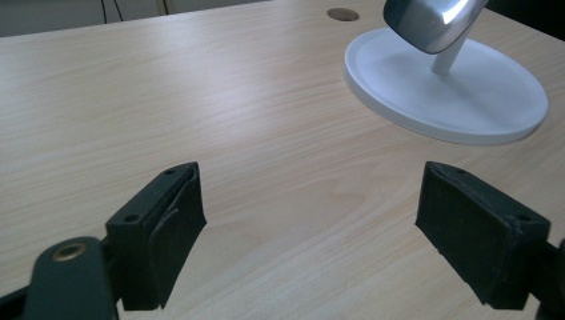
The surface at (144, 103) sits 10.5 in from the camera.
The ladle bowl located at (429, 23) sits 9.5 in from the camera.
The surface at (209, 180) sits 8.4 in from the camera.
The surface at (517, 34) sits 16.2 in from the camera.
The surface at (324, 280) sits 6.6 in from the camera.
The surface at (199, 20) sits 15.1 in from the camera.
